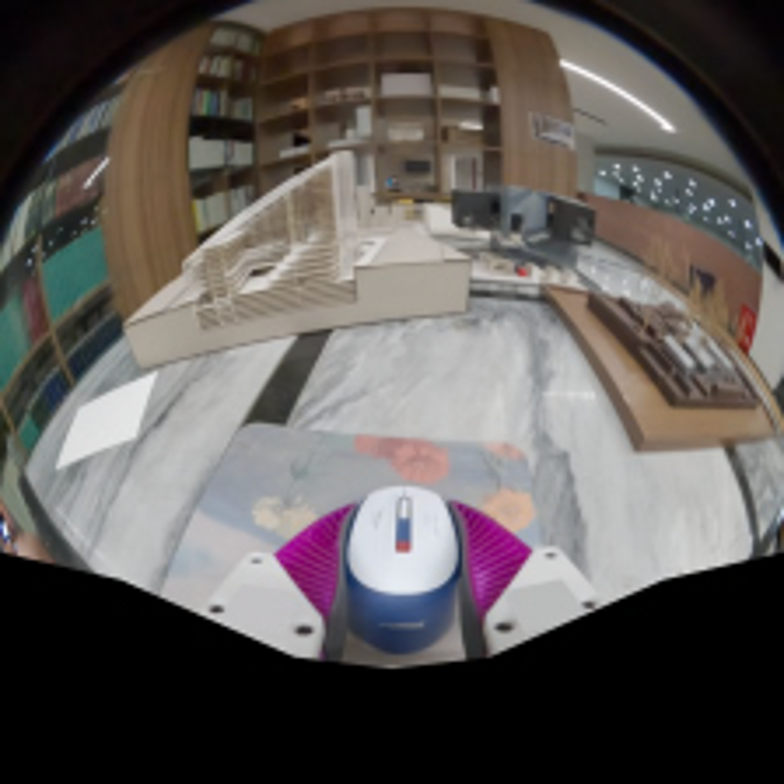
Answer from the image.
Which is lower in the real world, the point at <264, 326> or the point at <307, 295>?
the point at <264, 326>
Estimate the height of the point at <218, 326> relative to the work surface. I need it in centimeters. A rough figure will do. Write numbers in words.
four centimetres
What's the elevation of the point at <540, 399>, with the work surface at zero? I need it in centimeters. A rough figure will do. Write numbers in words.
zero centimetres
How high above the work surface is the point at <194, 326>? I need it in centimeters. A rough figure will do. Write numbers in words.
five centimetres
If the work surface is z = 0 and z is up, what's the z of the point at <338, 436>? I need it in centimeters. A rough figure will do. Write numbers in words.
zero centimetres
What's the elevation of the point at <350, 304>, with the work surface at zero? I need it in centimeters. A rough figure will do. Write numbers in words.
four centimetres
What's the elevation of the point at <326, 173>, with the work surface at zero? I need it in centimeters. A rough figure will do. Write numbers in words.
twenty-two centimetres
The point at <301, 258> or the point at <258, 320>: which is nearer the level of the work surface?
the point at <258, 320>
